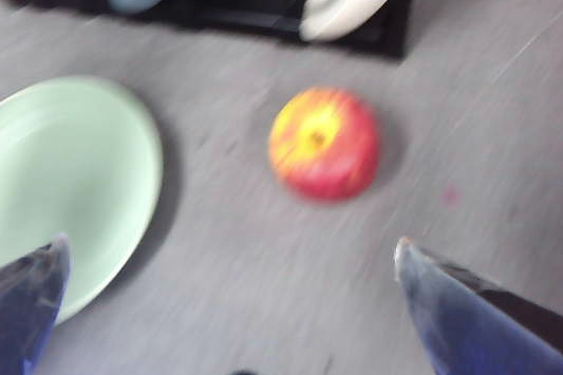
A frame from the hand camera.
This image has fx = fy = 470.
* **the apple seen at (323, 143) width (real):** 7 centimeters.
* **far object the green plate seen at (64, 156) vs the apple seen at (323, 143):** The green plate.
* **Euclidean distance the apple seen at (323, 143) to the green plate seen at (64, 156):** 23 centimeters.
